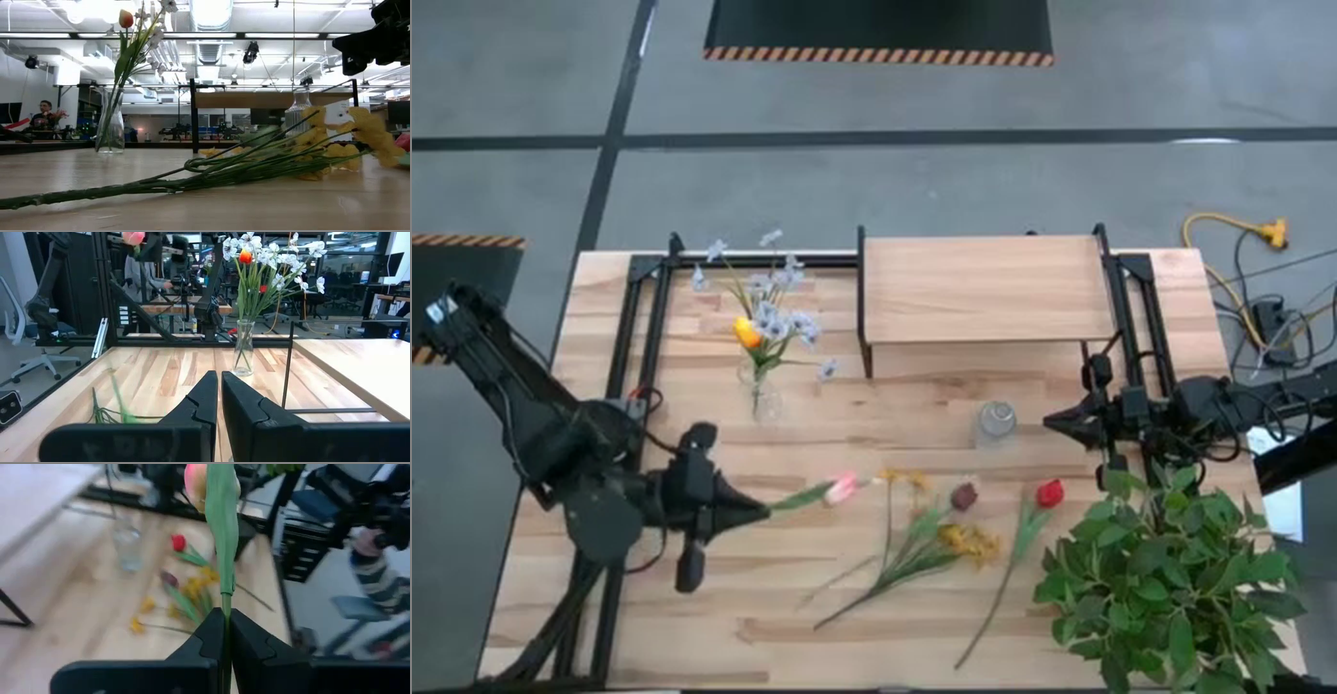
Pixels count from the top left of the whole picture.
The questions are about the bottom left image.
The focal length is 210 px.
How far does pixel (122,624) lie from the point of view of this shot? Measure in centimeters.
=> About 40.4 cm.
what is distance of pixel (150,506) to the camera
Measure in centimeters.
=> About 68.1 cm.
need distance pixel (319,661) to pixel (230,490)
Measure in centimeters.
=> About 9.2 cm.
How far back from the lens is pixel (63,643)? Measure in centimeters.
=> About 35.9 cm.
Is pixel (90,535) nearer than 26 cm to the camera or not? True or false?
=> False.
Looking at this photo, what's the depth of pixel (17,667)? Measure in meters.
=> About 0.323 m.
